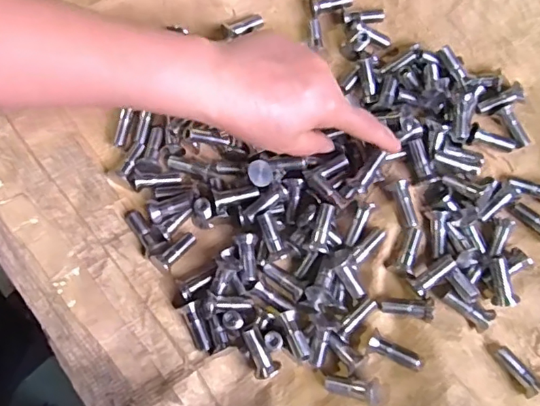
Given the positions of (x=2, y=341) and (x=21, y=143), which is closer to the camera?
(x=21, y=143)

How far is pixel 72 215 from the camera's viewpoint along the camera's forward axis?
0.390 metres

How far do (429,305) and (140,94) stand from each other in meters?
0.231

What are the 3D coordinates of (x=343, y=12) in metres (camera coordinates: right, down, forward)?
(0.062, -0.162, 0.449)

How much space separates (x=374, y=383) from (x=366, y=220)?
114 mm

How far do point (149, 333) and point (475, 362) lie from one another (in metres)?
0.228

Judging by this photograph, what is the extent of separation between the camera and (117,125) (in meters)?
0.423

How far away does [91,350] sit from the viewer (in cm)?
36.5

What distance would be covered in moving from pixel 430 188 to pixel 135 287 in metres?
0.236

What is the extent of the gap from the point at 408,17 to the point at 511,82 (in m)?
0.100

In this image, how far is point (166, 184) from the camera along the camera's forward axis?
0.406 metres

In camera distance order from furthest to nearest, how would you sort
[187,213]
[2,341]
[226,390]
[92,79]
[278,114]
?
[2,341] > [187,213] > [226,390] > [278,114] > [92,79]

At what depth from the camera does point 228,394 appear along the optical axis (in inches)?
14.26

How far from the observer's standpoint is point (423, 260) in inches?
15.39

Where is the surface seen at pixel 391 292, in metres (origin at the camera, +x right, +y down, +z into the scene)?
(0.087, 0.064, 0.377)

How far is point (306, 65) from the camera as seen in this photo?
1.100ft

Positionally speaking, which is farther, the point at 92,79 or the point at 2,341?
the point at 2,341

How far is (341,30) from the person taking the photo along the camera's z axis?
0.456m

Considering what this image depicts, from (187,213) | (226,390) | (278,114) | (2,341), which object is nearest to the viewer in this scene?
(278,114)

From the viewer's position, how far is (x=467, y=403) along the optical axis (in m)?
0.341

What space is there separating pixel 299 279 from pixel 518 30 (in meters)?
0.270

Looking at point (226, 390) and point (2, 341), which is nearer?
point (226, 390)

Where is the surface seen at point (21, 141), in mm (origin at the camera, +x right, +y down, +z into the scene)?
(-188, -46, 399)
